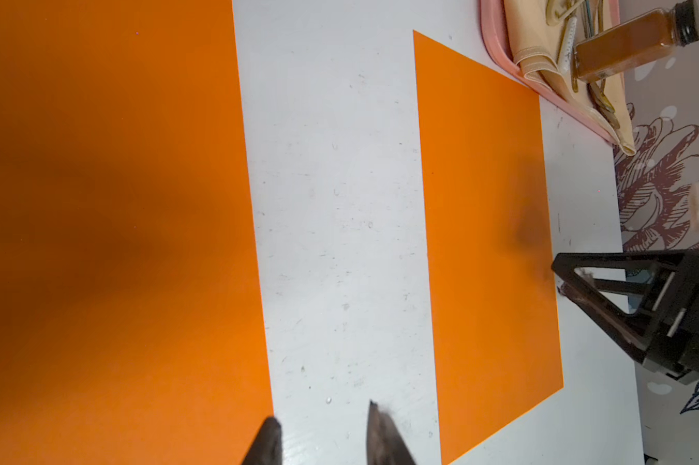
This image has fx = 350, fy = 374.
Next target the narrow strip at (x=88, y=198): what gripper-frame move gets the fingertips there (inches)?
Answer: Shift 3.6 inches to the left, 1.5 inches up and 2.5 inches forward.
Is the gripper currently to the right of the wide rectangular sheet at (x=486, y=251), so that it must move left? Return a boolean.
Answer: False
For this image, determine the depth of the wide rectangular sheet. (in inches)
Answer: The wide rectangular sheet sits about 11.7 inches away.
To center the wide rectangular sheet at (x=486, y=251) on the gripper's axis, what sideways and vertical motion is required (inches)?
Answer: The alignment correction needed for the wide rectangular sheet at (x=486, y=251) in the end effector's frame is 5.4 inches to the right and 2.3 inches down.
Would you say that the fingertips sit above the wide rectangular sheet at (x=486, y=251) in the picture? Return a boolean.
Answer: False.
